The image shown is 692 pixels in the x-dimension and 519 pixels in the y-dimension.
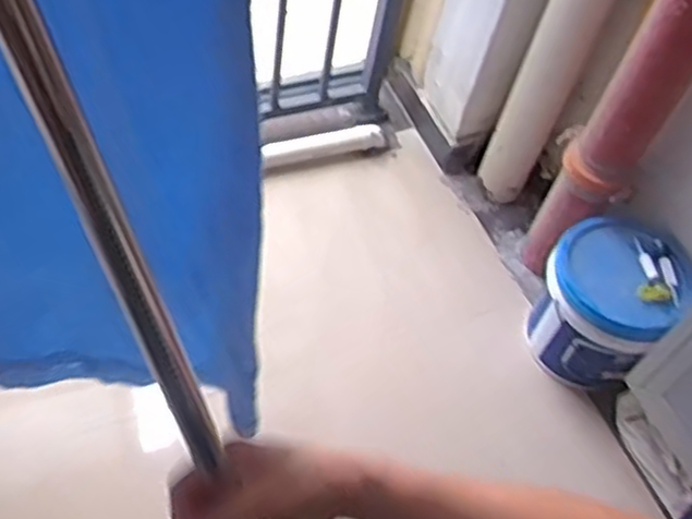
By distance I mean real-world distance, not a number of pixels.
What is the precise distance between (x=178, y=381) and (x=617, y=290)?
3.865 feet

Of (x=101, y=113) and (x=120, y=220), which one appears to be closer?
(x=120, y=220)

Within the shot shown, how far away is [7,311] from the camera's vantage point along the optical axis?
578 mm

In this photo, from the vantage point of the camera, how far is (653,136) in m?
1.39

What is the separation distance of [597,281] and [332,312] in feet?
1.76

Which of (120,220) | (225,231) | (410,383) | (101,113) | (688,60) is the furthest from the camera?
(410,383)

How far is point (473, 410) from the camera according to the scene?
5.256 ft

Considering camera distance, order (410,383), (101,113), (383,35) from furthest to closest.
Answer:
1. (383,35)
2. (410,383)
3. (101,113)

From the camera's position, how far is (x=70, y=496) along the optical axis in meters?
1.44

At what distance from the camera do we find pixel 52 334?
59.2 cm

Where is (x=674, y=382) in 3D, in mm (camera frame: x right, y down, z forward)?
(515, 193, 1282)

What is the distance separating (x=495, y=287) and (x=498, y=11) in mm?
559

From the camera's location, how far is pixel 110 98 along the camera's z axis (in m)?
0.41

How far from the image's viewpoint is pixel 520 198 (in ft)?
6.10

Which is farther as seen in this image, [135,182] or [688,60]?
[688,60]

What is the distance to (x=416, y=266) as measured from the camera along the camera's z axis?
1.67 metres

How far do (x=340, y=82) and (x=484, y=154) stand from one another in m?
0.38

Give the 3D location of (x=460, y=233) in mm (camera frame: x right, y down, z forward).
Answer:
(253, -58, 1763)

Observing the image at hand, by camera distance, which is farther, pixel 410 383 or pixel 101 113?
pixel 410 383

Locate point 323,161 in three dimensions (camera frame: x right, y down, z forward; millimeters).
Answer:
(-54, -223, 1773)

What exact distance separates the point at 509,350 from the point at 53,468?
0.92 meters

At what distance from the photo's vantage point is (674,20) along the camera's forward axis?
121.0 centimetres

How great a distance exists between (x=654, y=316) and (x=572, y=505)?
1.00 metres
